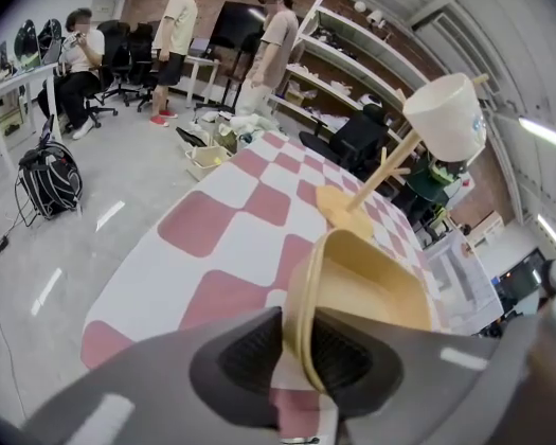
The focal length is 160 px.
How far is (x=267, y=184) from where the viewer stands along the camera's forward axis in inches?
10.97

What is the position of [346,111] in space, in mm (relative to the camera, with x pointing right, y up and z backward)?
(977, 1644, -1967)

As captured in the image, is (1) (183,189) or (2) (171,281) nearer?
(2) (171,281)

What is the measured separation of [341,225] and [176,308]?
27.3 centimetres

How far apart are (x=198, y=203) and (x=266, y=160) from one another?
0.659 feet

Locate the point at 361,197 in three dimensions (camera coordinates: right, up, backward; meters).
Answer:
(0.167, 0.052, -0.295)

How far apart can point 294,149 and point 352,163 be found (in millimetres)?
1468

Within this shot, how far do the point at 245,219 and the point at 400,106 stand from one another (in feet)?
9.390

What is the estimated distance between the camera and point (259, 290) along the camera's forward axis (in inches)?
5.93

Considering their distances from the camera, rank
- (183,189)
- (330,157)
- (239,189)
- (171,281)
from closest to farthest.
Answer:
(171,281)
(239,189)
(183,189)
(330,157)

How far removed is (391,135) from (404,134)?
724 millimetres

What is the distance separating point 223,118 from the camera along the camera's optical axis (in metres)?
1.510

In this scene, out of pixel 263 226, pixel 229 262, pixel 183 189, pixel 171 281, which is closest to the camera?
pixel 171 281

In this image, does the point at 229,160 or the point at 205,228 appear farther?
the point at 229,160

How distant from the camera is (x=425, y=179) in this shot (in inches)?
55.42

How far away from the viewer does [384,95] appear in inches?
66.07

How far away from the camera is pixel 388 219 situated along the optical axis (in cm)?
43.9

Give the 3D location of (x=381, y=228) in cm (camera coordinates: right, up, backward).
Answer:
(27.7, -1.3, -37.7)

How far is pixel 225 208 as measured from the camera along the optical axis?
202 millimetres

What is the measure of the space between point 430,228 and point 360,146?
1702 mm

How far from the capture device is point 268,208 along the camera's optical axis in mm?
239

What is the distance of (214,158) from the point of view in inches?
50.71

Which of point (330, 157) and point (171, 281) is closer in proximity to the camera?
point (171, 281)
